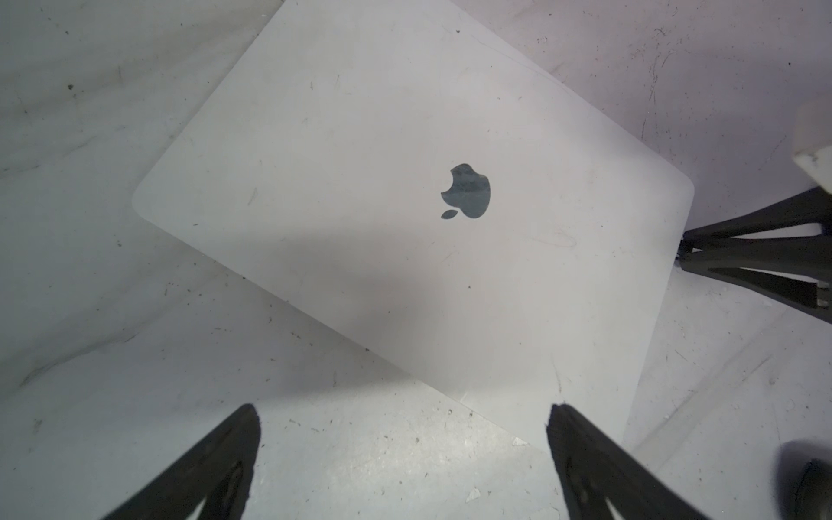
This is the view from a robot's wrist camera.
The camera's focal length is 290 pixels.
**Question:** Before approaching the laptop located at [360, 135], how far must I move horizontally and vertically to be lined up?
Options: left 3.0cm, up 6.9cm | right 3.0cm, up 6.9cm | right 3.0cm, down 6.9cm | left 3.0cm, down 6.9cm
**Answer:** left 3.0cm, up 6.9cm

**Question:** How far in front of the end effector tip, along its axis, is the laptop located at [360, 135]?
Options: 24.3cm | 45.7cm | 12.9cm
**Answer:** 12.9cm

